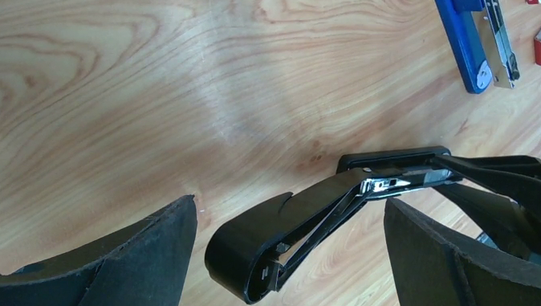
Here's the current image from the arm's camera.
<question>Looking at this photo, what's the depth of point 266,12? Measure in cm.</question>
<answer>18.7 cm</answer>
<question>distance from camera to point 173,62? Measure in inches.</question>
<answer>6.7 in</answer>
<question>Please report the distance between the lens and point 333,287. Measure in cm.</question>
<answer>30.5 cm</answer>
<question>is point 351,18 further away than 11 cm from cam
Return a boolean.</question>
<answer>True</answer>
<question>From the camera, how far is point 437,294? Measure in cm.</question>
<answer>9.2 cm</answer>
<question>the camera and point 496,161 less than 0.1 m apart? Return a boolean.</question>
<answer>False</answer>
